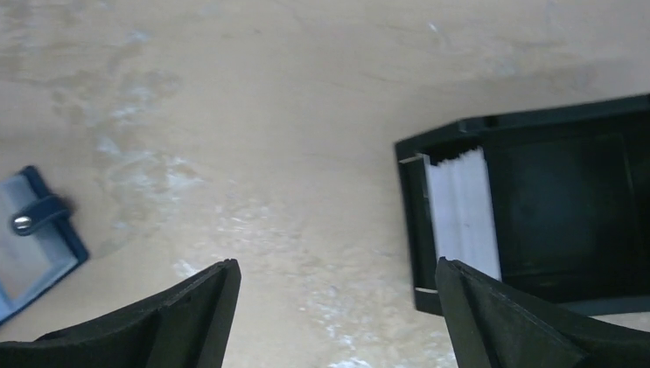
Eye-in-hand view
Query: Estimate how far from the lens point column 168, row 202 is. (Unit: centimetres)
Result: About 33.1 centimetres
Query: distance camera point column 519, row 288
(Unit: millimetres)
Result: About 264 millimetres
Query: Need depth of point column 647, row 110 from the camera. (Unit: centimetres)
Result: About 20.6 centimetres
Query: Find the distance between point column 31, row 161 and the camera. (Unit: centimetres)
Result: About 35.6 centimetres
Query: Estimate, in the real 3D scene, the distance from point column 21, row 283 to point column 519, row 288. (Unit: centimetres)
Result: About 40.7 centimetres
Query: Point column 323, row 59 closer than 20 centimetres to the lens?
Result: No
